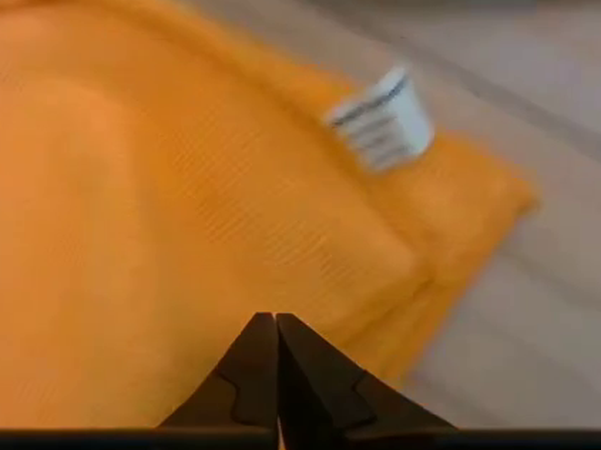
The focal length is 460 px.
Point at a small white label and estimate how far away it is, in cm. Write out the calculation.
Location: (380, 117)
Edge pixels: (351, 150), (420, 102)
Size in the image = √((420 − 351)² + (150 − 102)²) = 84 px
Real size ≈ 2.2 cm
Depth = focal length × real size ÷ size in the image = 460 × 2.2 ÷ 84 = 12.0 cm
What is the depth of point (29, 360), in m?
0.135
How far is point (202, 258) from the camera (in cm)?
12.9
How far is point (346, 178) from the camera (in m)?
0.126
